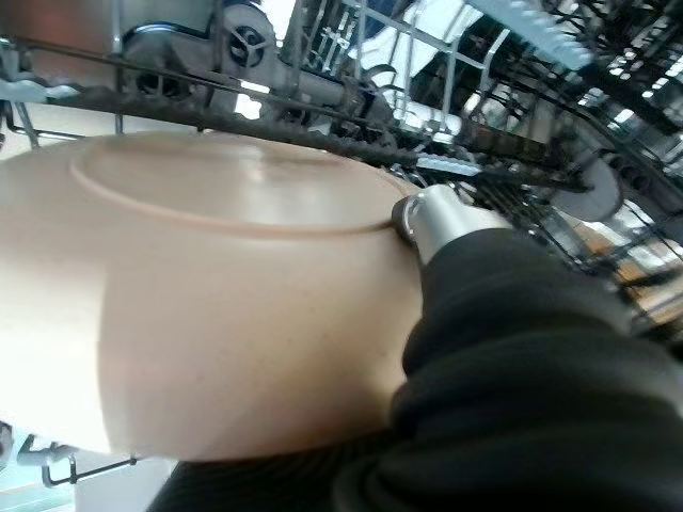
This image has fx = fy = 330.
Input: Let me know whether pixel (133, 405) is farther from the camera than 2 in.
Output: Yes
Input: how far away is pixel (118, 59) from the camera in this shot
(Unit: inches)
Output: It's 5.4 in away.
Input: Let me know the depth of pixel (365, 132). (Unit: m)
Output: 0.202 m.
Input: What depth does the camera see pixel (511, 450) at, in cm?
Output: Depth: 4.3 cm.
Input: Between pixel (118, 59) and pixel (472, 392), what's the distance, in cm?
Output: About 17.6 cm apart.
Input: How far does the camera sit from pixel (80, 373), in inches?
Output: Looks like 2.8 in.
